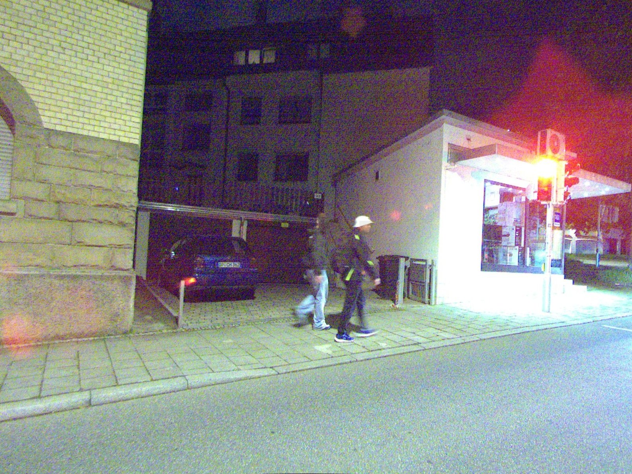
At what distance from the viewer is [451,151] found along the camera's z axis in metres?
9.07

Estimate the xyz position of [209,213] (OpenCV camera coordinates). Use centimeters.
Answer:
(-344, -74, 1246)

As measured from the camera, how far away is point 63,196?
5140mm

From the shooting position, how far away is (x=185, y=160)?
19352 millimetres

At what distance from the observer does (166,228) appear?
12.0 m

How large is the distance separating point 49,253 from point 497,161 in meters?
8.84

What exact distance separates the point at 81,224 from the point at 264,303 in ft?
12.3

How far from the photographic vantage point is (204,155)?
19120 millimetres

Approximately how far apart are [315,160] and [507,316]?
12.3 meters

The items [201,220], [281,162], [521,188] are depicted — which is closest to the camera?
[521,188]

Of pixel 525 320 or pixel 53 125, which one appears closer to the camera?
pixel 53 125

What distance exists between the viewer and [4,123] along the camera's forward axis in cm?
501

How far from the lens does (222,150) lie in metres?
19.2

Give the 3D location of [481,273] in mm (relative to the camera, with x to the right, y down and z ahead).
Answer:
(4154, 870, 9837)

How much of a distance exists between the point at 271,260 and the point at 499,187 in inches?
291

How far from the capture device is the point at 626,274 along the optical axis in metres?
14.5

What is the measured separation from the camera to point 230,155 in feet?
63.0

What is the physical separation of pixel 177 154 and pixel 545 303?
1702 centimetres

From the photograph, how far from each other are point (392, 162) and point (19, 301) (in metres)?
9.27

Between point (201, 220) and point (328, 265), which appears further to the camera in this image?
point (201, 220)

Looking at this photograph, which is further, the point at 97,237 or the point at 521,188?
the point at 521,188

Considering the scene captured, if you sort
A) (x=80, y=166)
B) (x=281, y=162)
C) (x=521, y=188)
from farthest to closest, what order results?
(x=281, y=162)
(x=521, y=188)
(x=80, y=166)

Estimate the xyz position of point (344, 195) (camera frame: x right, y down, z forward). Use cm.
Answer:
(112, -160, 1556)
